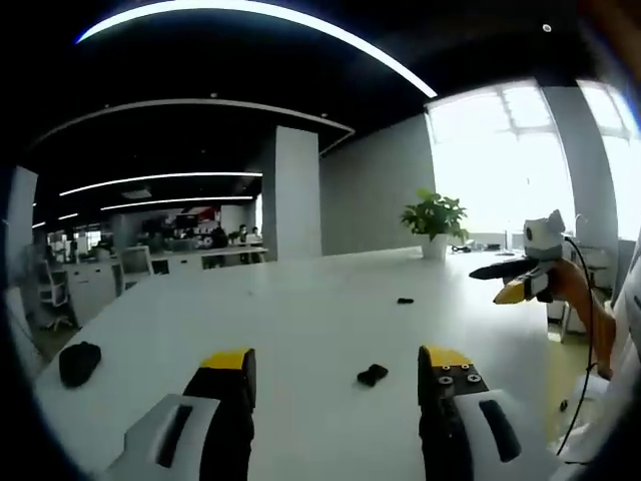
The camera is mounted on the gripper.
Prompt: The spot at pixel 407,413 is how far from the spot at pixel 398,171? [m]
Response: 3.16m.

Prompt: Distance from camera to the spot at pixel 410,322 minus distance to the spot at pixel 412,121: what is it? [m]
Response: -2.15m.

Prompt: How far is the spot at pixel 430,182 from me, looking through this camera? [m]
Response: 2.45m.

